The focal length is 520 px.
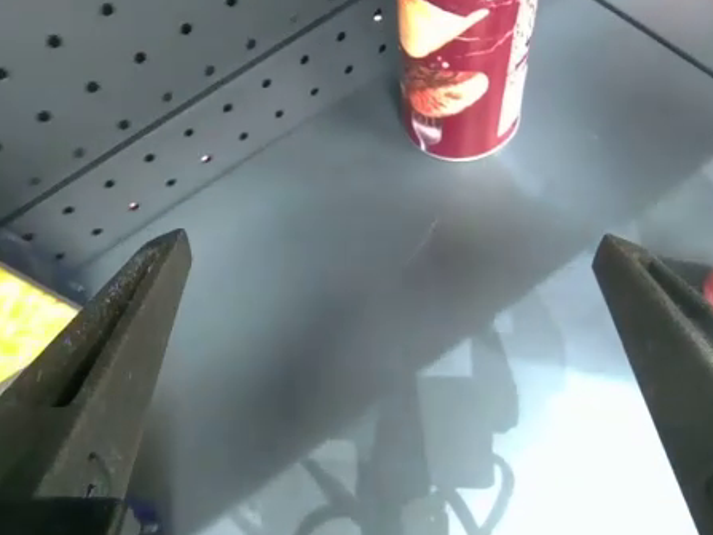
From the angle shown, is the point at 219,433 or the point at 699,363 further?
the point at 219,433

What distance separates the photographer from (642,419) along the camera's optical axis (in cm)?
20.9

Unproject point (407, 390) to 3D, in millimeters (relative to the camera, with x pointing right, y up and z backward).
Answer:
(22, -53, -225)

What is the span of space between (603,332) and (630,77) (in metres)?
0.15

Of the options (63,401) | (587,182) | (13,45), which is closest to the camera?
(63,401)

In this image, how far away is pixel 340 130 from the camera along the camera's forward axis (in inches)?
11.57

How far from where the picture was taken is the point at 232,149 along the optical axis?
280mm

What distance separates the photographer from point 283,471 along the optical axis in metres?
0.21

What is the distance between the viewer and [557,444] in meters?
0.21

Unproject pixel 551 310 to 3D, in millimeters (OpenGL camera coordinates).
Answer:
(87, -19, -233)

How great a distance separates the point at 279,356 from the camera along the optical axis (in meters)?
0.24

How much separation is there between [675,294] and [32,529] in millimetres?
114

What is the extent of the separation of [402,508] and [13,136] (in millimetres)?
214

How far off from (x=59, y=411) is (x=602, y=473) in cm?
19.7

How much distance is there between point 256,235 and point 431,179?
0.313 feet

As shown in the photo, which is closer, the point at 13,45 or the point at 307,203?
the point at 13,45

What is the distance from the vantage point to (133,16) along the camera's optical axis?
200 millimetres

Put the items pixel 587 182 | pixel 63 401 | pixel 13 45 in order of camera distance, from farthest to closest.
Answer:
1. pixel 587 182
2. pixel 13 45
3. pixel 63 401

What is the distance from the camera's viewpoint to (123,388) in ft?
0.30

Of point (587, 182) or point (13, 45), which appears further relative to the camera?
point (587, 182)

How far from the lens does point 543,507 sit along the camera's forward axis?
0.20 meters

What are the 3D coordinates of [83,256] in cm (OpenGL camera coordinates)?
(-14.2, 0.6, -26.8)

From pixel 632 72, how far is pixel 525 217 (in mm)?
112
